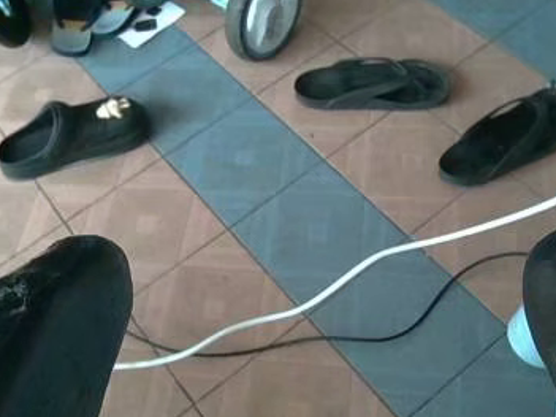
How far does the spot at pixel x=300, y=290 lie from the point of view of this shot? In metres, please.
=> Estimated at 0.925 m.
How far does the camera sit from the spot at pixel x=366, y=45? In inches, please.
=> About 45.0 in.
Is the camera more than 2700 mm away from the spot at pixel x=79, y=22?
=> No.
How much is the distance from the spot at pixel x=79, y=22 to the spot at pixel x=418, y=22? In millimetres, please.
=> Estimated: 647 mm.
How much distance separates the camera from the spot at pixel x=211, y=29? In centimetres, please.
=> 122.0 cm, roughly.
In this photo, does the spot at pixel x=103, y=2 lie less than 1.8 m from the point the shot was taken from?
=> Yes.
